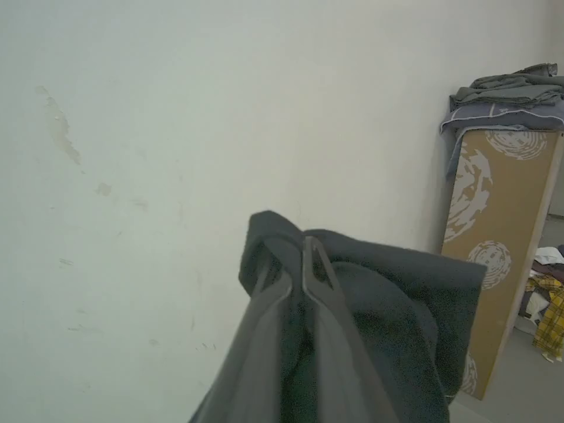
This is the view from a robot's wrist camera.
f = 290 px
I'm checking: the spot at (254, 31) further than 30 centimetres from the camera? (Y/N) Y
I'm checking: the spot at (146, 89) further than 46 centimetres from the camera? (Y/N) N
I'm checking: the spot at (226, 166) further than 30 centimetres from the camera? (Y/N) Y
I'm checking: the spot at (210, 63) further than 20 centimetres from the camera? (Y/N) Y
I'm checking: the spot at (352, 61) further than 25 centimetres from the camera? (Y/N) Y
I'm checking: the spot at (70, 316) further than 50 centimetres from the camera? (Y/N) N
